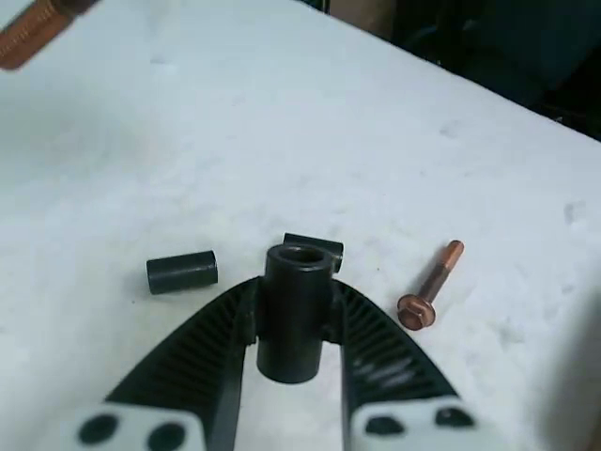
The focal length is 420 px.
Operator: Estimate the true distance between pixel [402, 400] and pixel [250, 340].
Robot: 45mm.
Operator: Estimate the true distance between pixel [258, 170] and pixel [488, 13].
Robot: 301mm.
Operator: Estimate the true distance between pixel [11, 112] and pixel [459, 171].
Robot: 316mm.
